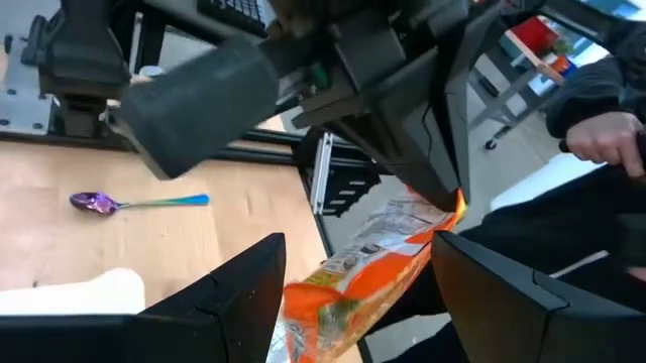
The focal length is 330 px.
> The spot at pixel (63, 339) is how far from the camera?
Around 0.04 metres
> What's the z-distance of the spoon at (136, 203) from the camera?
Around 0.45 metres
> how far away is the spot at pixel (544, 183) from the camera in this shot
Around 2.85 metres
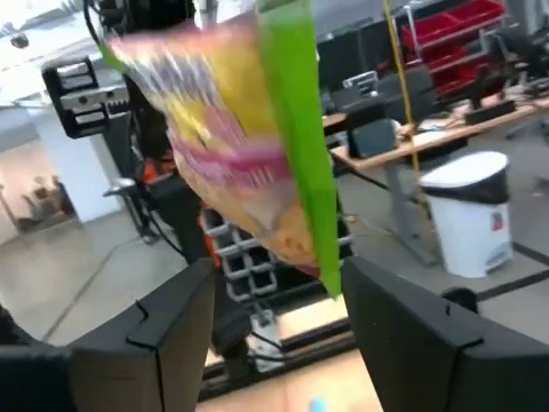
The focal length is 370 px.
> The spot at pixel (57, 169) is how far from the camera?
Around 4.58 metres
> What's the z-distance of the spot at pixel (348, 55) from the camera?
Around 4.87 metres
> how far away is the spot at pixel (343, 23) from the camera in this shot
Around 4.80 metres
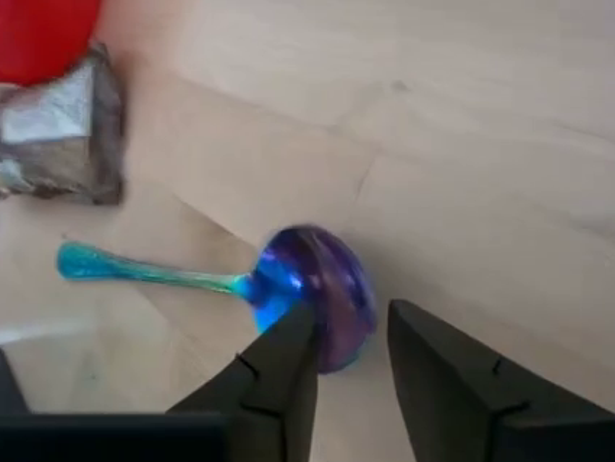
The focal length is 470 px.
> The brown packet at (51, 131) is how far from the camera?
Around 0.23 metres
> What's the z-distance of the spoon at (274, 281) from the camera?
Around 0.13 metres
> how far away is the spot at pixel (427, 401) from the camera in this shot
Around 0.08 metres
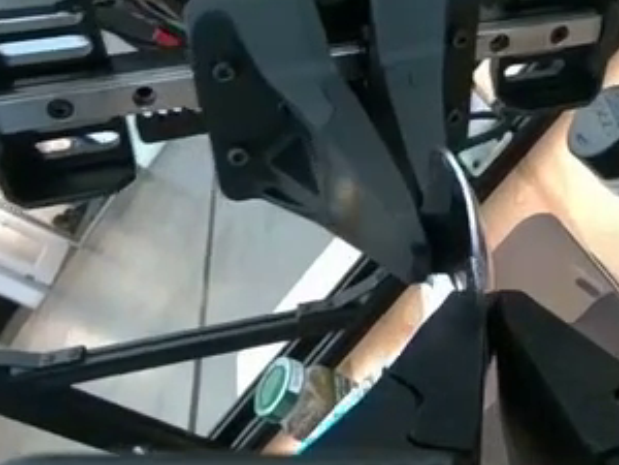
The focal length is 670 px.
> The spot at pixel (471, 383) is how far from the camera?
Around 0.07 metres
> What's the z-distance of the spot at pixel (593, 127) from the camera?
Around 0.32 metres
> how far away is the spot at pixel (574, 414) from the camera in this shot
Around 0.06 metres
